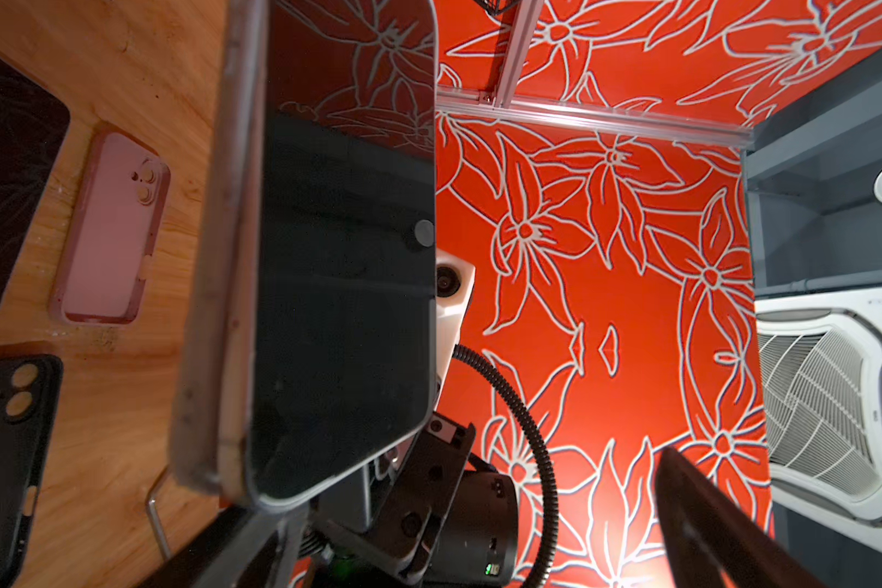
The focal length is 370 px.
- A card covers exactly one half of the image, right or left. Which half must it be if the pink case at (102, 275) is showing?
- Right.
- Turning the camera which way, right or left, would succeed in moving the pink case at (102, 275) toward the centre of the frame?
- Left.
